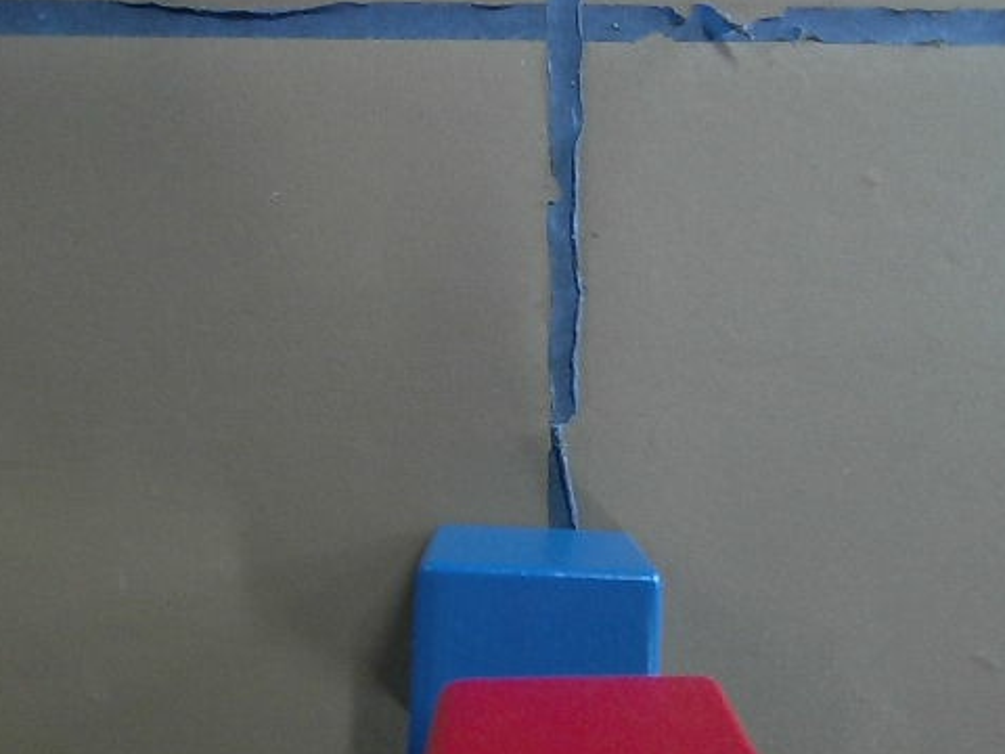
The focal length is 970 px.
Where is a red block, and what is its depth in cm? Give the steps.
Pixel: (509, 736)
Edge pixels: (432, 735), (746, 735)
Apparent size = 746 - 432 = 314 px
True size ~ 4.9 cm
Depth = focal length * true size / apparent size = 970 * 4.9 / 314 = 15.1 cm
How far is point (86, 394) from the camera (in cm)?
24.6
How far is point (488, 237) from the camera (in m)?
0.253
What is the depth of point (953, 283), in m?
0.258
